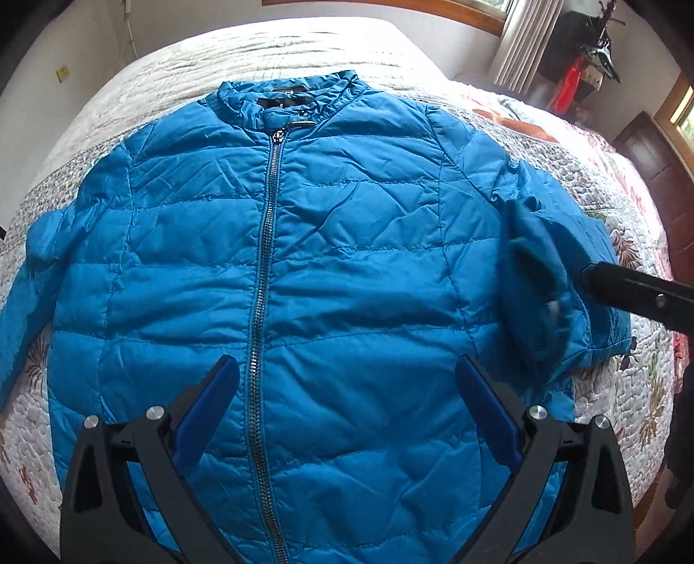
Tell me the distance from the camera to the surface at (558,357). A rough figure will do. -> It's about 13 cm away.
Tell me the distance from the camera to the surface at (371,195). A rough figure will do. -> It's about 20 cm away.
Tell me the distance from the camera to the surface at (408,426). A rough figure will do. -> It's about 13 cm away.
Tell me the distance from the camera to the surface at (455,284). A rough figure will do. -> It's about 17 cm away.
